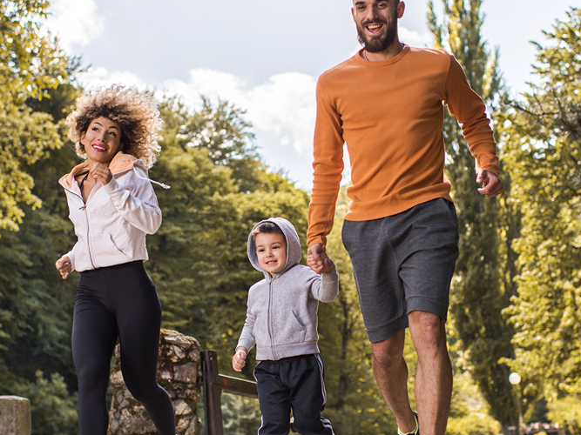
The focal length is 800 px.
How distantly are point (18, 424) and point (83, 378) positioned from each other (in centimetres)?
222

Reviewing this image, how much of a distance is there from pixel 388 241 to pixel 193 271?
24897mm

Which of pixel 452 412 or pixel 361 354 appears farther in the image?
pixel 452 412

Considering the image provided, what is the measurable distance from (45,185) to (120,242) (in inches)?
1097

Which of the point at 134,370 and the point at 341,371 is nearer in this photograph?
the point at 134,370

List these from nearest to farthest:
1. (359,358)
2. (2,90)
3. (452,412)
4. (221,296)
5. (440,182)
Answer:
(440,182) → (2,90) → (221,296) → (359,358) → (452,412)

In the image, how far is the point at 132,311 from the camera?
390 cm

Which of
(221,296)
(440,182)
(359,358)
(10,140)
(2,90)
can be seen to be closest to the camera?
(440,182)

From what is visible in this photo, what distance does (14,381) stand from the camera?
2734cm

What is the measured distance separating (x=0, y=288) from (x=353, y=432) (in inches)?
536

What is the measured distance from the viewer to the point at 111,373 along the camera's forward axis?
6.77 m

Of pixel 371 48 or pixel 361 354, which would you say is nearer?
pixel 371 48

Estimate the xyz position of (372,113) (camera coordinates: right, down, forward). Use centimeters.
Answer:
(38, -49, 375)

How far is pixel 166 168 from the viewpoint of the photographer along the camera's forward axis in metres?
29.6

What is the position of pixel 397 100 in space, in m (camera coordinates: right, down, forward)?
(0.50, -0.54, 3.71)

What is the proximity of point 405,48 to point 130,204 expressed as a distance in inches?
59.7

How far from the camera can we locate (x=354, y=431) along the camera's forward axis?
96.9 ft

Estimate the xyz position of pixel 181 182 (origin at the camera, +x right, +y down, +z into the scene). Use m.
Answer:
(-3.99, -1.29, 29.46)

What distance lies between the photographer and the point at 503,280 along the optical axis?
29348 mm

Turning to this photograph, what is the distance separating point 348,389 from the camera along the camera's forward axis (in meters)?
30.7

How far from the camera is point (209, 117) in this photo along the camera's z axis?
35.4 metres

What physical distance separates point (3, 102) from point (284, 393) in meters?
13.8

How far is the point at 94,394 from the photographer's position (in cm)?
383
